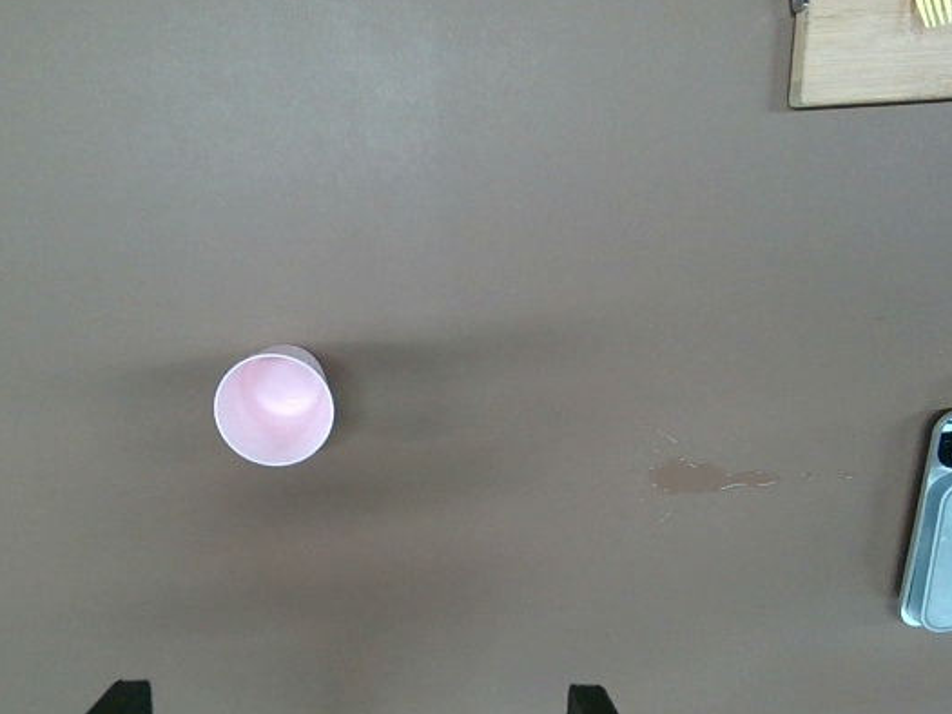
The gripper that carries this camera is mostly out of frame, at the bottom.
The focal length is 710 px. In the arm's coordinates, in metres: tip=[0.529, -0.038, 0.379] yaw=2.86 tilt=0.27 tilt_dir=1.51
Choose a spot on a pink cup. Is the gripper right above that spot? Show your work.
Pink cup: at (274, 405)
Where the gripper would land: (362, 341)
Error right in the picture ~ -0.067 m
Error up in the picture ~ -0.045 m
Picture right, in the arm's axes = (cos(yaw), sin(yaw)) = (cos(2.86), sin(2.86)) = (-0.961, 0.278)
Picture up, in the arm's axes = (-sin(yaw), cos(yaw)) = (-0.278, -0.961)
Move = error right * picture right + error up * picture up = -0.067 * (-0.961, 0.278) + (-0.045) * (-0.278, -0.961) = (0.077, 0.025) m
Goal = tip + move = (0.529, -0.038) + (0.077, 0.025) = (0.606, -0.013) m
Length of the move = sqrt(0.077**2 + 0.025**2) = 0.081 m
Lined up (within 0.02 m)? 0.081 >= 0.02, so no
